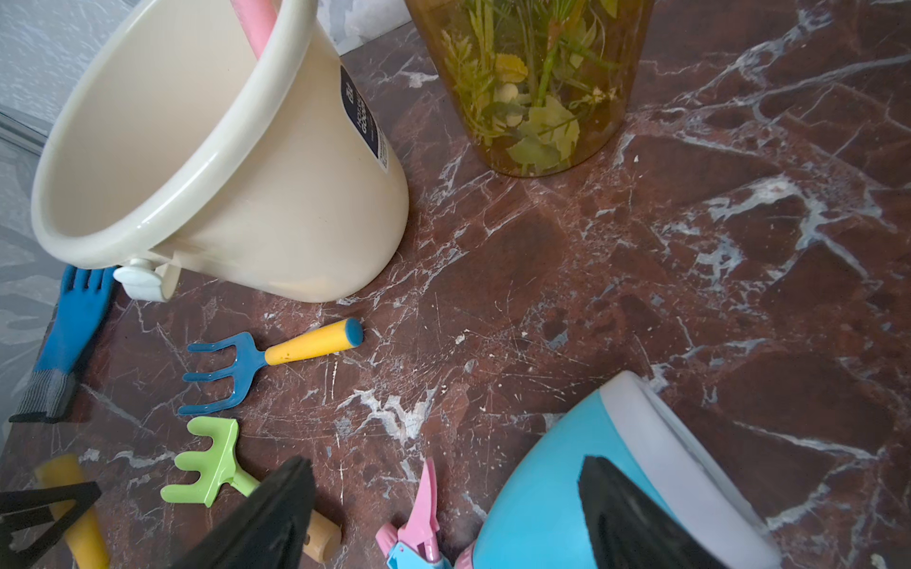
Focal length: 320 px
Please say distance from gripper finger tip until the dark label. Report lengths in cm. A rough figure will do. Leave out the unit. 21
